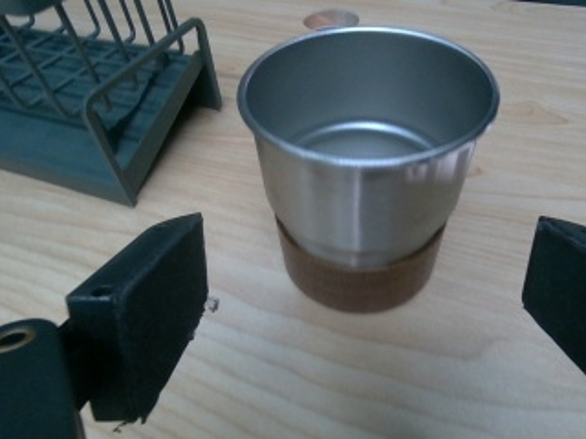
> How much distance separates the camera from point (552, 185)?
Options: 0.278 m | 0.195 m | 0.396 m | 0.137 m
0.195 m
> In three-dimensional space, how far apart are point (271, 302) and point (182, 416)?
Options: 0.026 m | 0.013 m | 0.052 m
0.052 m
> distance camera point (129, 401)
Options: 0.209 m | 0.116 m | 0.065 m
0.065 m
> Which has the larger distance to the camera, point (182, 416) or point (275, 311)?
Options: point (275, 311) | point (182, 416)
point (275, 311)
